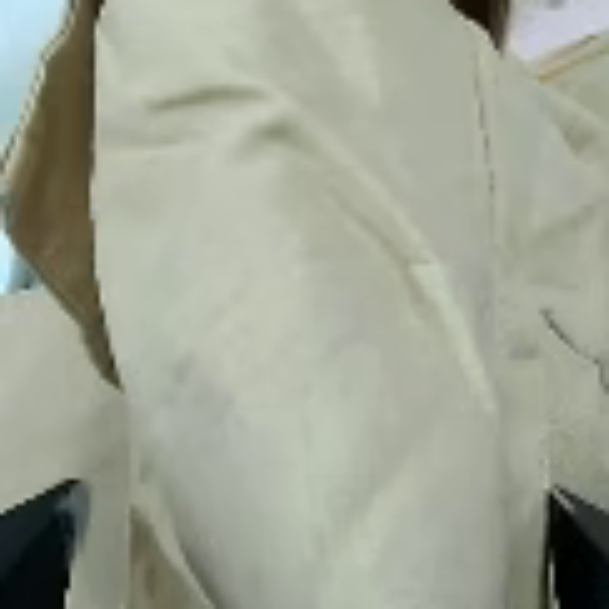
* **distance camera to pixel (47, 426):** 52.7 centimeters
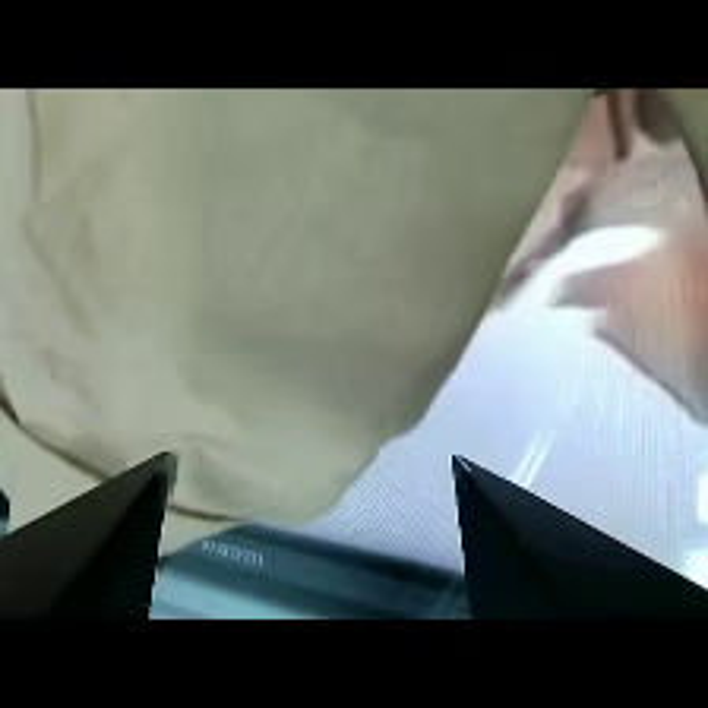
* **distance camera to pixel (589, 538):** 8.5 centimeters
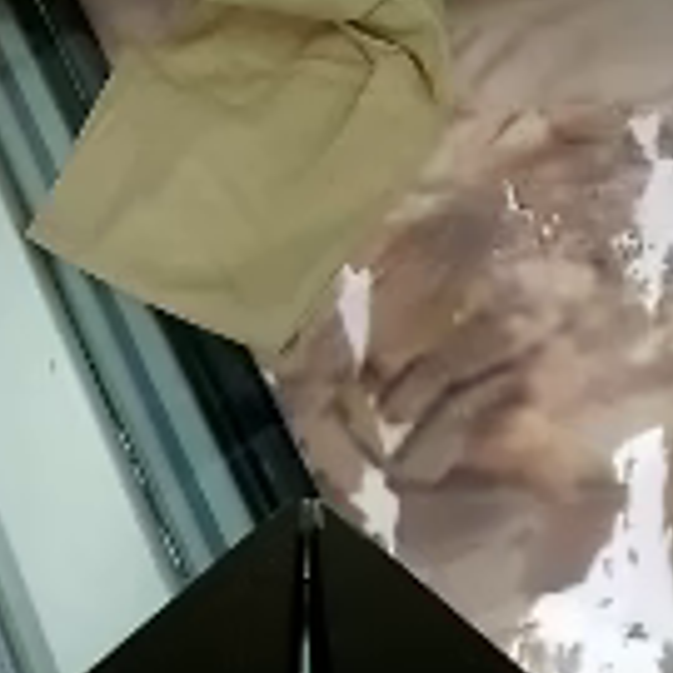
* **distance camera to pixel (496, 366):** 44.1 centimeters
